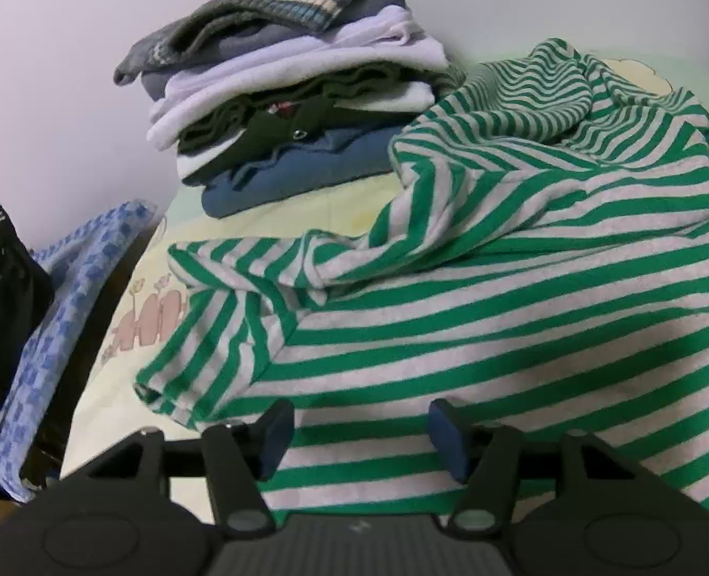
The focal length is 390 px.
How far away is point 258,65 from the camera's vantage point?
23.3 cm

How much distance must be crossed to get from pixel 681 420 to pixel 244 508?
0.531 feet

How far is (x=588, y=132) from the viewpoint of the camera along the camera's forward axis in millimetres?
233

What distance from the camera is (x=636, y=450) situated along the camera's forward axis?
109 mm

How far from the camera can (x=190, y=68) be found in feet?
0.79

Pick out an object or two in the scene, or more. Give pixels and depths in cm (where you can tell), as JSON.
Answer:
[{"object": "green-and-white striped shirt", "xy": [534, 300], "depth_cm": 17.0}, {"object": "white wall", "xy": [40, 97]}]

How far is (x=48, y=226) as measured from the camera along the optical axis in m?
0.59

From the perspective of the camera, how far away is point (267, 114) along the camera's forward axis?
256 millimetres

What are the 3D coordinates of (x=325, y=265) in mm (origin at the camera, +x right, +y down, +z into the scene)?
(-14, -11, 187)

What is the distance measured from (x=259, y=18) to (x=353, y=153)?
0.433 ft

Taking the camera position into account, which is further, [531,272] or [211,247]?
[211,247]

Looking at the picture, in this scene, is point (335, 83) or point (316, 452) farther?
point (335, 83)

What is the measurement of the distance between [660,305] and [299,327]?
0.612 feet

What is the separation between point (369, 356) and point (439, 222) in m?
0.07

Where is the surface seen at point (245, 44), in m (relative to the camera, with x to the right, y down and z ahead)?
(-0.081, -0.181, 0.234)

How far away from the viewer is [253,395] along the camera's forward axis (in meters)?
0.18

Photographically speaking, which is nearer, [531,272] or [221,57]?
[531,272]

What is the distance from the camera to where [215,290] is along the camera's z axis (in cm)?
21.3
